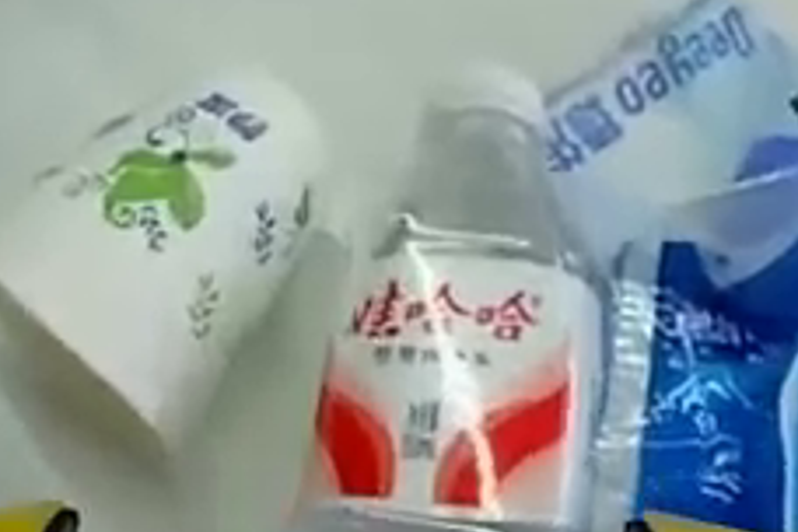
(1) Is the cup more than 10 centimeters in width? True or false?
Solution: false
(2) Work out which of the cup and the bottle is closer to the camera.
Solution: the bottle
